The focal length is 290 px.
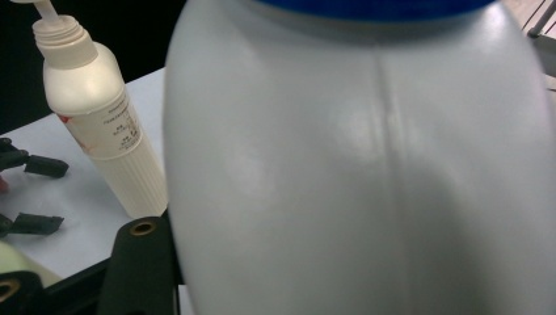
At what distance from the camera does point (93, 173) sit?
379 mm

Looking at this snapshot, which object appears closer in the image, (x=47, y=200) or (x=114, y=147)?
(x=114, y=147)

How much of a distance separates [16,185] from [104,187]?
0.11 meters

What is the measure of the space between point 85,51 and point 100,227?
204 millimetres

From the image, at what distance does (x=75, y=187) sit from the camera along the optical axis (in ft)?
1.20

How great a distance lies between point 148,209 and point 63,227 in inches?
4.08

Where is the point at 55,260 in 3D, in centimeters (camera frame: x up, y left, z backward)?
(-11.1, 23.7, -30.2)

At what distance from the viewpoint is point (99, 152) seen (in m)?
0.24

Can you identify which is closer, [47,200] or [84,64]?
[84,64]

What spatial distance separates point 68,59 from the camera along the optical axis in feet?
0.70

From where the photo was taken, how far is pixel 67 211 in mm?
341

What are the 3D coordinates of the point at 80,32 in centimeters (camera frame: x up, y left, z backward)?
(9.5, 15.0, -21.6)

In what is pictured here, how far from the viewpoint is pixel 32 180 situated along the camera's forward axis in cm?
37.0

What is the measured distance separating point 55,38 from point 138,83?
1.057 feet

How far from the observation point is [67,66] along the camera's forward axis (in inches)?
8.45

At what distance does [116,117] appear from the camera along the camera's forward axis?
23.0cm

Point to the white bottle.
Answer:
[366,171]

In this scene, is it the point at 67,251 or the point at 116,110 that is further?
the point at 67,251
